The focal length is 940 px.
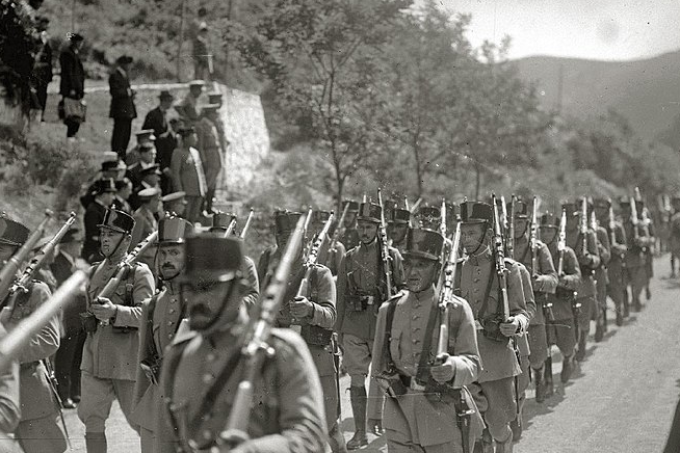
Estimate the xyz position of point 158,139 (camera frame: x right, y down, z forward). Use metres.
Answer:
(-2.60, -1.25, 13.46)

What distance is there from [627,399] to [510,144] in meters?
6.23

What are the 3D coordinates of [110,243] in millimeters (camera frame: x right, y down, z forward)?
(-1842, 138, 7517)

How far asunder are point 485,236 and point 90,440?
362 centimetres

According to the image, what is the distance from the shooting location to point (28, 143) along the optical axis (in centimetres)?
1331

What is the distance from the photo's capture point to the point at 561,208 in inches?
548

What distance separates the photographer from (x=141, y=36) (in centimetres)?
1943

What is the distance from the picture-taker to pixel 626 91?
448 inches

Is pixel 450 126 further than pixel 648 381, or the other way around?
pixel 450 126

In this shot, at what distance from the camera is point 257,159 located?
51.8 ft

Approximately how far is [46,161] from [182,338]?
10.3 meters

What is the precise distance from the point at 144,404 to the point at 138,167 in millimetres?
6811

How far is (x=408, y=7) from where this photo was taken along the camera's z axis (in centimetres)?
1063

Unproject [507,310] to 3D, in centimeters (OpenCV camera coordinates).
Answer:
(136, 68, 768)

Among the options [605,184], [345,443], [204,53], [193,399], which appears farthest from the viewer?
[605,184]

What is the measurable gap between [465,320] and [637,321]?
1143 centimetres

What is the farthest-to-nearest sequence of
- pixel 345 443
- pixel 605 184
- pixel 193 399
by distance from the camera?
1. pixel 605 184
2. pixel 345 443
3. pixel 193 399

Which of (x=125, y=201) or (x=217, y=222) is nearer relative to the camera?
(x=217, y=222)

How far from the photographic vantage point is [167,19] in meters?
19.4

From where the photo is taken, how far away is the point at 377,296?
30.4 feet

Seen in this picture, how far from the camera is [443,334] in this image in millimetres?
5860

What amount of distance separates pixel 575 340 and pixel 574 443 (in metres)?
3.32

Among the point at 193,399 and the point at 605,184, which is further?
the point at 605,184
